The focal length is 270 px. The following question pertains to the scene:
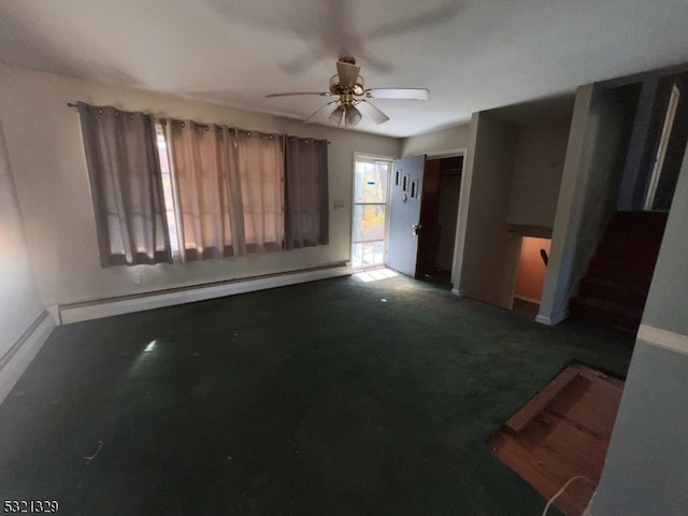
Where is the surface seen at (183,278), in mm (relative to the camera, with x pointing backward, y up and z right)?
(-3363, -265, -2033)

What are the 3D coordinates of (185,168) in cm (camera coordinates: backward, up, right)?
(-310, 105, -185)

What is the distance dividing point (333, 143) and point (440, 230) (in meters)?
2.93

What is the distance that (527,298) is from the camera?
5805 mm

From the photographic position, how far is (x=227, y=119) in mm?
3322

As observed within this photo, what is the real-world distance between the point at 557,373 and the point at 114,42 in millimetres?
4234

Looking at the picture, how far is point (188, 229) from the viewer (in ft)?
10.6

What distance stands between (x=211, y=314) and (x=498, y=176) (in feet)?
14.0

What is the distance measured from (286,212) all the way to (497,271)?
11.5 feet

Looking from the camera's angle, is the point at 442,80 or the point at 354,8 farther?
the point at 442,80

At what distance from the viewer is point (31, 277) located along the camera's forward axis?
253 centimetres

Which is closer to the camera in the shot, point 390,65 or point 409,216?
point 390,65

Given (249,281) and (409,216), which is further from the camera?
(409,216)

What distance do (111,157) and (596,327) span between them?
548 cm

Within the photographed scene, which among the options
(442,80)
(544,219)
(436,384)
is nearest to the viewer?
(436,384)

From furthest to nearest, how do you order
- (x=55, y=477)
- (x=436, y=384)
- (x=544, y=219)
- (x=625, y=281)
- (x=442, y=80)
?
(x=544, y=219) → (x=625, y=281) → (x=442, y=80) → (x=436, y=384) → (x=55, y=477)

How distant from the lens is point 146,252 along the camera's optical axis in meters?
3.01

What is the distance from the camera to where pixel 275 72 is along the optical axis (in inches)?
92.5

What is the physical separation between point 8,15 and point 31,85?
42.2 inches

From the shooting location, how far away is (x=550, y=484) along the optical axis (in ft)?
4.43

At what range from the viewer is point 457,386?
2.00 metres

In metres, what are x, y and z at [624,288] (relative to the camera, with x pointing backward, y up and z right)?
(-2.96, -0.34, 3.12)

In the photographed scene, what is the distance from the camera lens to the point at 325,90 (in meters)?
2.76
